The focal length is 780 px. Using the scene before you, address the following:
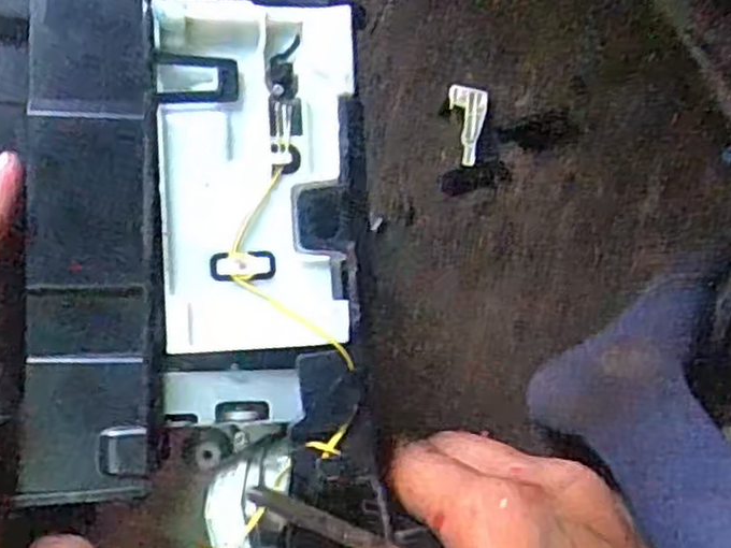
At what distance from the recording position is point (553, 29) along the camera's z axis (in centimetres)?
74.4

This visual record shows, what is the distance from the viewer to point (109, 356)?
8.50 inches

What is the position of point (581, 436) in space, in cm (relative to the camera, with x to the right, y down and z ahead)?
(17.3, 13.1, 63.2)

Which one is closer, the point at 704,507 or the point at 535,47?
the point at 704,507

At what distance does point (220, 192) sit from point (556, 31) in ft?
1.974

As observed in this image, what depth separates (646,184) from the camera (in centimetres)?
76.9

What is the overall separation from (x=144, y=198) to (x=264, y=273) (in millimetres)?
40

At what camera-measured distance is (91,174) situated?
0.219 m

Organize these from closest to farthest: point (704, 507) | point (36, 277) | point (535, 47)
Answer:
point (36, 277) < point (704, 507) < point (535, 47)

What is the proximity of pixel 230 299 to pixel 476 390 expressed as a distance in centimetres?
49.5

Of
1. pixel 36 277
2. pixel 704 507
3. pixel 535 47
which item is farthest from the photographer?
pixel 535 47

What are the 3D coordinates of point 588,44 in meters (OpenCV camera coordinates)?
(0.213, -0.220, 0.752)

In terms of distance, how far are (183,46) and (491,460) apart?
155 mm

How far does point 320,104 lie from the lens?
0.231 m

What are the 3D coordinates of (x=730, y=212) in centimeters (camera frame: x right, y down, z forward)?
(36.5, -6.2, 78.9)

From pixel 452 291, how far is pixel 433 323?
3.5 cm

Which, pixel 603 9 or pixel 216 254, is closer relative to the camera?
pixel 216 254

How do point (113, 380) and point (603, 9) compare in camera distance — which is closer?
point (113, 380)

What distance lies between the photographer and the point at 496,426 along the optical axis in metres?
0.682

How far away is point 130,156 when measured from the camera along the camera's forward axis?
0.722 feet

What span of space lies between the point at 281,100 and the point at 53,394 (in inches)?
4.19

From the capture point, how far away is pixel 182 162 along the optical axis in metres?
0.224

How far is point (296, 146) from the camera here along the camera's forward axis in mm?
230
